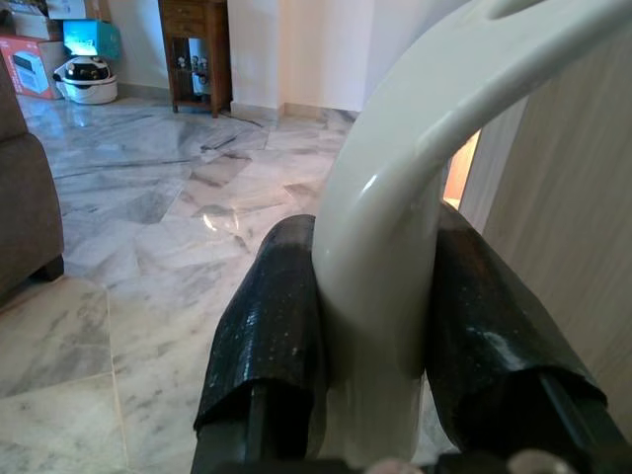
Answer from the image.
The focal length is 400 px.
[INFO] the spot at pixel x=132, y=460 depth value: 79.8 centimetres
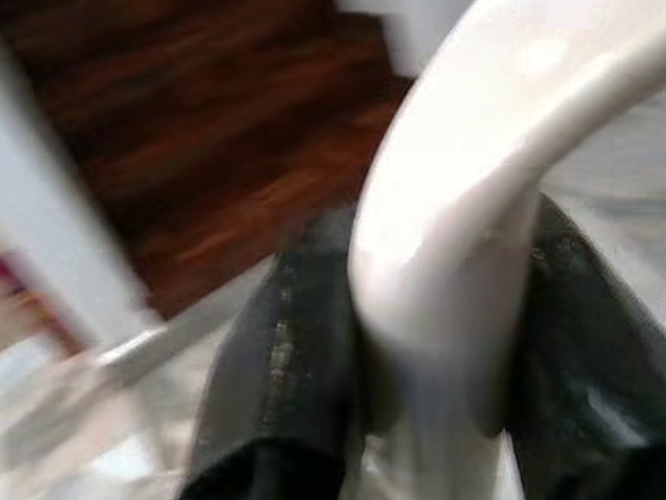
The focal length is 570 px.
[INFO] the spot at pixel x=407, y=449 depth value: 7.7 centimetres
